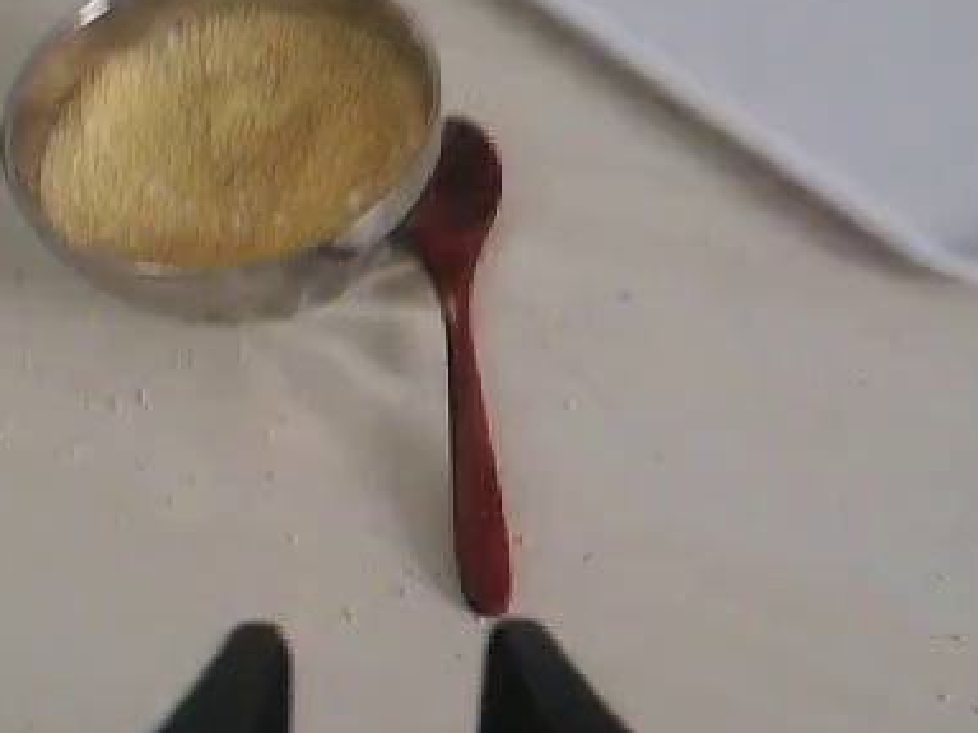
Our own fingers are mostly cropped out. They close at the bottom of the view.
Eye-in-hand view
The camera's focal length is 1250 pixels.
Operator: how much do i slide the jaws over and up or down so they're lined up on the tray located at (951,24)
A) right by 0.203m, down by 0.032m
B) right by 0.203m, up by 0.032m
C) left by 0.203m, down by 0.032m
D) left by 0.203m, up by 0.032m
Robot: B) right by 0.203m, up by 0.032m
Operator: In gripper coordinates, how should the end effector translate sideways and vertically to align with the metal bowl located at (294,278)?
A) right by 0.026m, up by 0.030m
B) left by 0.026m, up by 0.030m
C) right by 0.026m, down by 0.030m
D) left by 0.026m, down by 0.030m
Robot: D) left by 0.026m, down by 0.030m
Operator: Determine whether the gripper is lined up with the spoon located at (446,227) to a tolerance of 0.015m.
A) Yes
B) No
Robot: B) No
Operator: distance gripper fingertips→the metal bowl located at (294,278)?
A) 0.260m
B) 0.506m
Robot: A) 0.260m
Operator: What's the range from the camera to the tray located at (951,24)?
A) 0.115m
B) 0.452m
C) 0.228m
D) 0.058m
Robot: B) 0.452m
